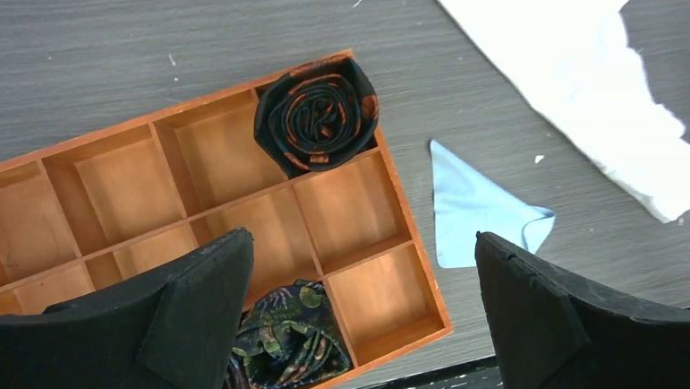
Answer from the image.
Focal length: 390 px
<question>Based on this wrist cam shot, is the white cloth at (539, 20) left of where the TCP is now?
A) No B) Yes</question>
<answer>A</answer>
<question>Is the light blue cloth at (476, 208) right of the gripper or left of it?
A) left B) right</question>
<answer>B</answer>
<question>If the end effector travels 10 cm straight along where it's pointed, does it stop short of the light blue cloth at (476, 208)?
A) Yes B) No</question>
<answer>A</answer>
